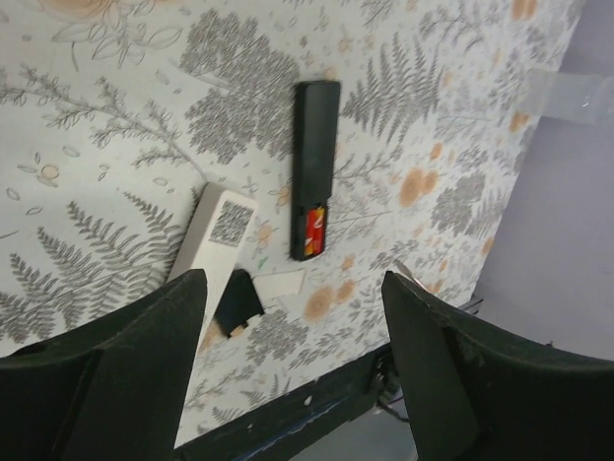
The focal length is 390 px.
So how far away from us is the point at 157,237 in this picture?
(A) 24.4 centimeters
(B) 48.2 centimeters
A
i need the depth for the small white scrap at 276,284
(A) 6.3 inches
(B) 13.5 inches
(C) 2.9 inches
B
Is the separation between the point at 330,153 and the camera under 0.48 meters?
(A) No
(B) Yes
B
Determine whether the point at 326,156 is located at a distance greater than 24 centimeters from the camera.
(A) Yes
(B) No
A
